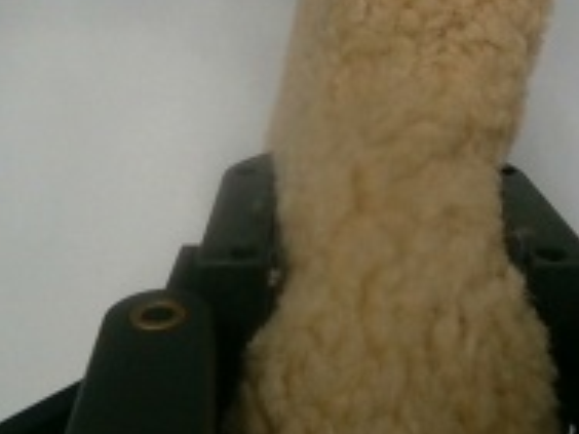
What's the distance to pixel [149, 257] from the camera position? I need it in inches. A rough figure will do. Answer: 8 inches
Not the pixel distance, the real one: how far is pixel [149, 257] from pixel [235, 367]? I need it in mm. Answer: 122 millimetres
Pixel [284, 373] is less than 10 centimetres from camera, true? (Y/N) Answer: Y
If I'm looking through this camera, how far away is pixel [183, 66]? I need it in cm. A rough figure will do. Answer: 22 centimetres
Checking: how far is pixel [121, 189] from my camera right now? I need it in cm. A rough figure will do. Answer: 20 centimetres
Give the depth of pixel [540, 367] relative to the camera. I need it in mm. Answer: 74 millimetres
